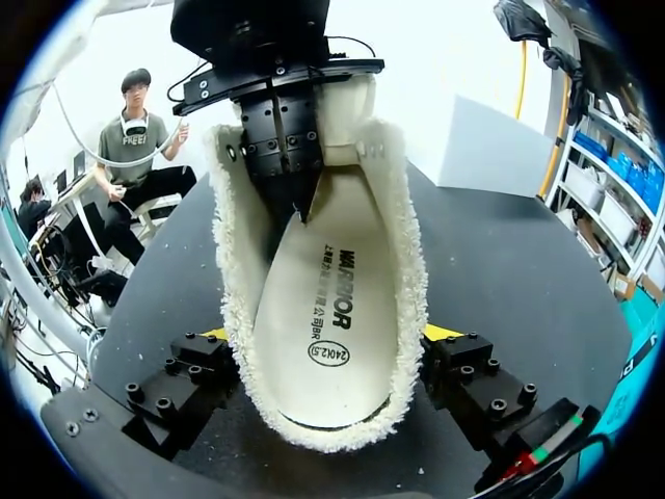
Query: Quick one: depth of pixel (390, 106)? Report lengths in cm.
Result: Its depth is about 40.3 cm.
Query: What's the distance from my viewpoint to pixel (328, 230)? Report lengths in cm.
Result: Maybe 12.9 cm.
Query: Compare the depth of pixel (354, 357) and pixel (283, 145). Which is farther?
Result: Pixel (283, 145), I'd say.
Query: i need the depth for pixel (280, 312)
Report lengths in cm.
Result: It's about 9.5 cm away.
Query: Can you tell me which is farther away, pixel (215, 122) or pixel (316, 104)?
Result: Looks like pixel (215, 122).
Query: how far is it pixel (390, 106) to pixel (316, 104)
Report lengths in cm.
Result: Around 39.2 cm.
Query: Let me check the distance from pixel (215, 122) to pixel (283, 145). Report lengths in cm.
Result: Close to 151.2 cm.
